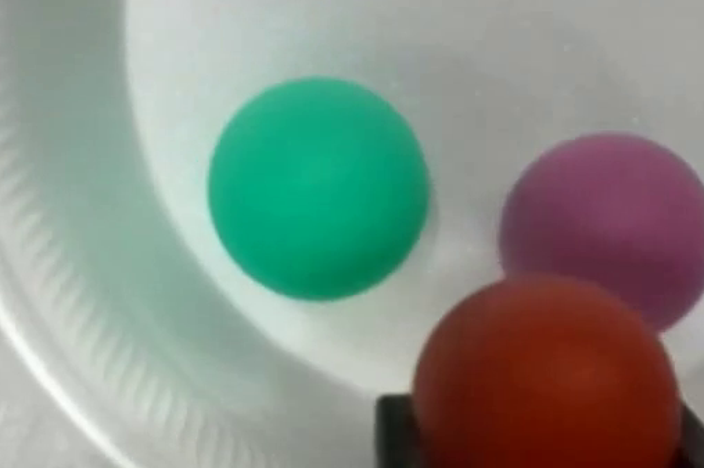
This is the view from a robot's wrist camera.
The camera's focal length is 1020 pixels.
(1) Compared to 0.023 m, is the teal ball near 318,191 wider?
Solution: yes
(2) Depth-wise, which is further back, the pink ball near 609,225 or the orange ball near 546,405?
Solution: the pink ball
